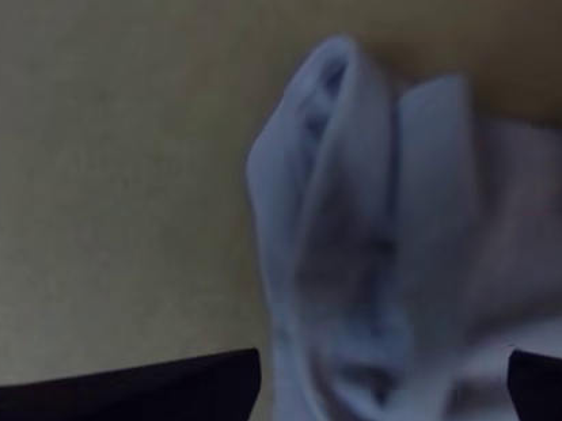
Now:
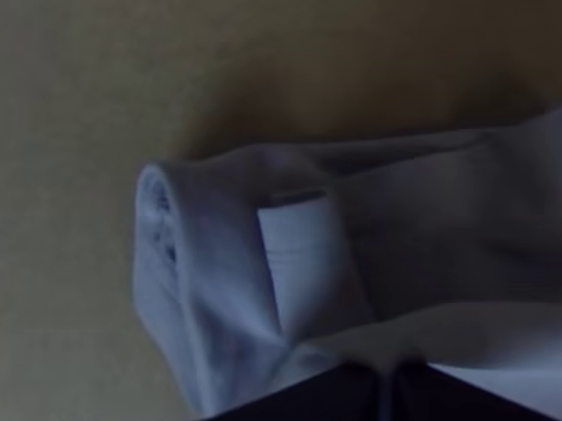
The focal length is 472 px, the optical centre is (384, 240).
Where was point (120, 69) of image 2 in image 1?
out of view
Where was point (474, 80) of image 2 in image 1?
[558, 104]
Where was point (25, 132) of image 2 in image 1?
[181, 12]
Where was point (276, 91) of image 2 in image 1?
[411, 56]
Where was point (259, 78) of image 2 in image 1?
[400, 43]
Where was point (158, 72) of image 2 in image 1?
[318, 11]
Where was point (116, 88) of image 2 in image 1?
[278, 9]
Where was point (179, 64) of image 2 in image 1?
[338, 11]
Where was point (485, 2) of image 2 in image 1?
out of view
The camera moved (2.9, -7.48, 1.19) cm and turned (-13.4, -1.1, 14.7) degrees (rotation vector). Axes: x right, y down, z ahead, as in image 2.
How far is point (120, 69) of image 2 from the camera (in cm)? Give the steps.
Match in image 1: out of view, so can't triangulate
Depth ≈ 15.8 cm
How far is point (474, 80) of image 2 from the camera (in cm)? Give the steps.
Match in image 1: (558, 104)
Lens distortion: too large to triangulate
Depth ≈ 18.8 cm
